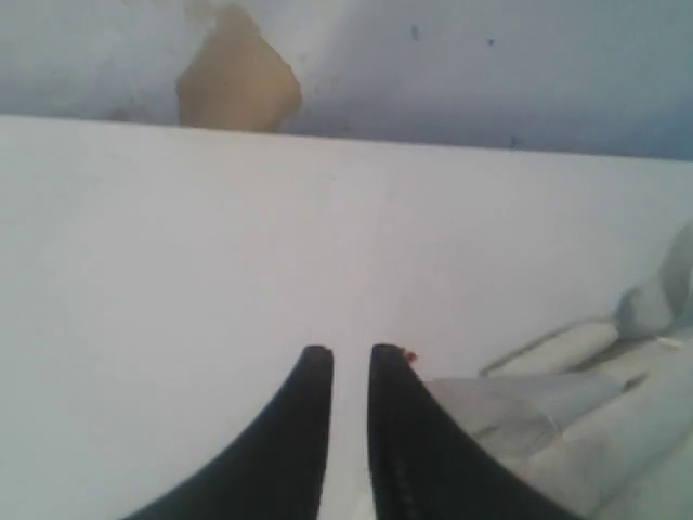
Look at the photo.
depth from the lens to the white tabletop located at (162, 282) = 417 mm
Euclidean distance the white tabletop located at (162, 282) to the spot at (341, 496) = 205 mm
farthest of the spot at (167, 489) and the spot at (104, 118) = The spot at (104, 118)
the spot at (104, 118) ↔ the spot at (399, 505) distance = 536 mm
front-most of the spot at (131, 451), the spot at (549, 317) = The spot at (131, 451)
